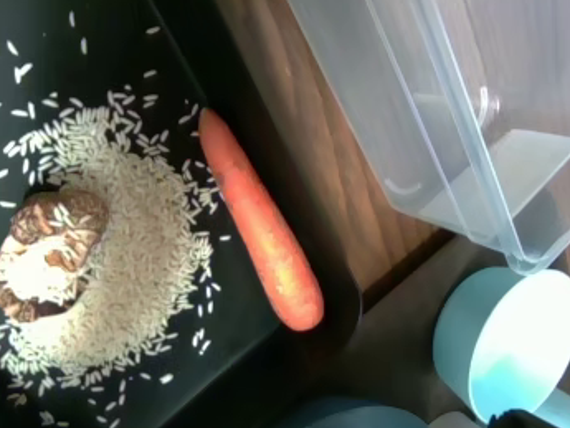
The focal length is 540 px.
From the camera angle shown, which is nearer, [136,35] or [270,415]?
[136,35]

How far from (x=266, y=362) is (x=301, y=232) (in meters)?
0.084

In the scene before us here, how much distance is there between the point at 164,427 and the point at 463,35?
0.302 meters

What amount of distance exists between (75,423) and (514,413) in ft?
0.795

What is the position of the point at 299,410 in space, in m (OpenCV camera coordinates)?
(0.008, 0.117, 0.314)

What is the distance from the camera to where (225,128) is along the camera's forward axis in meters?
0.265

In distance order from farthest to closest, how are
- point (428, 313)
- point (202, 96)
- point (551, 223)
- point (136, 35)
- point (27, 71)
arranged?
point (428, 313) > point (551, 223) > point (202, 96) > point (136, 35) > point (27, 71)

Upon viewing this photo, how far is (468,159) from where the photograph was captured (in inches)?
9.80

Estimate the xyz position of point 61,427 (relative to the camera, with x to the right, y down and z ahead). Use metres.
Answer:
(-0.116, 0.111, 0.264)

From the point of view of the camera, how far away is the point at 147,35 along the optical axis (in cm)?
24.8

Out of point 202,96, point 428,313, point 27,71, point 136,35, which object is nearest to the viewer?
point 27,71

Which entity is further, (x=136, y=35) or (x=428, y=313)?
(x=428, y=313)

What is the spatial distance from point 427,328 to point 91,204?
27.1 centimetres

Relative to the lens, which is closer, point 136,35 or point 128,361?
point 136,35

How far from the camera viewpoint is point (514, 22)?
33.5cm

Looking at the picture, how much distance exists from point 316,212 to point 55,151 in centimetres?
12.9

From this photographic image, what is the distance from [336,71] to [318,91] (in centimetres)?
1.8

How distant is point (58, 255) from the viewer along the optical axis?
223mm

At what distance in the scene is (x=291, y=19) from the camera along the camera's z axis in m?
0.287

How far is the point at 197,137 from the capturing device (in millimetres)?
272

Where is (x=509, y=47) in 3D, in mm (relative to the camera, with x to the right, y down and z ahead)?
(136, -102, 348)

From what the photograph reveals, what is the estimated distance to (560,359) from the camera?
424 millimetres

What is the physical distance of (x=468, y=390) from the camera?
0.368 m
